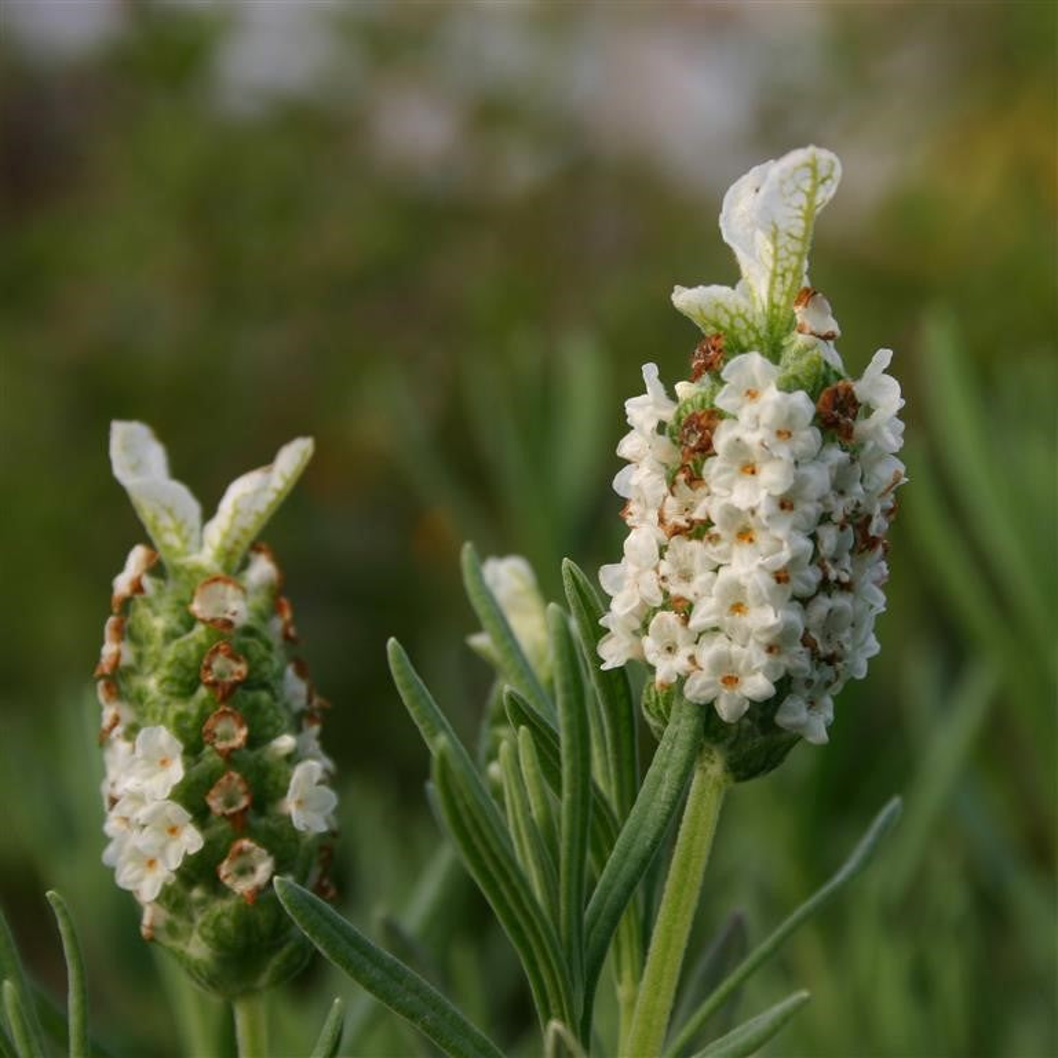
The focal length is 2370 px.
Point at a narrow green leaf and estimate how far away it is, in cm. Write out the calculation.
Pixel: (572, 788)
Opposite edges: (561, 609), (577, 989)
Apparent size = √((577 - 561)² + (989 - 609)²) = 380 px
Real size ≈ 3.0 cm
Depth = focal length · real size / apparent size = 2370 · 3.0 / 380 = 18.7 cm
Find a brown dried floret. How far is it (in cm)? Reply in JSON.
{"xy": [245, 868], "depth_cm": 19.8}
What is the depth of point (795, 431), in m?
0.175
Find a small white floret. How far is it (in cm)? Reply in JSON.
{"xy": [310, 798], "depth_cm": 19.7}
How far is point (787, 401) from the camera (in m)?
0.174
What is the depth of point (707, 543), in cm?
17.9
